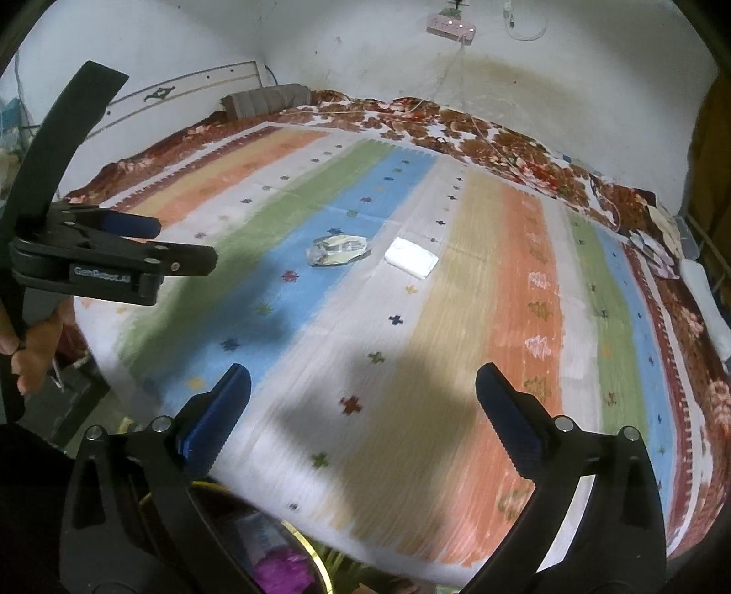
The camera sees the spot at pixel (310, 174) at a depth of 56.6 centimetres.
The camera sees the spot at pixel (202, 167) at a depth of 59.0 centimetres.
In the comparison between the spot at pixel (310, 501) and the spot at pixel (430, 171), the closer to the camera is the spot at pixel (310, 501).
